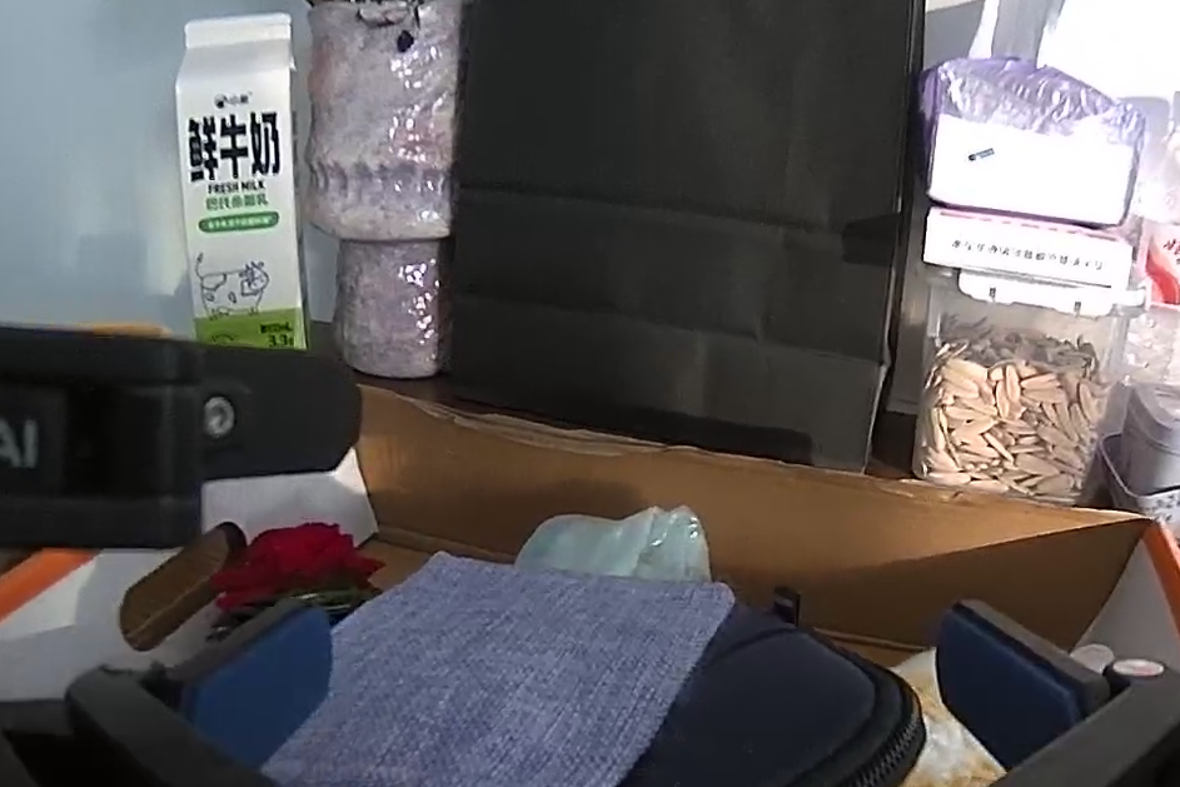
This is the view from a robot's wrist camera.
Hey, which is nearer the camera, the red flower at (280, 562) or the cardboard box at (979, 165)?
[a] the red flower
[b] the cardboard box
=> a
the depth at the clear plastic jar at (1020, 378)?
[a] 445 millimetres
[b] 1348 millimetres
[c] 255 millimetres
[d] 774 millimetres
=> a
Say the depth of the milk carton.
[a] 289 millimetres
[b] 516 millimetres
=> b
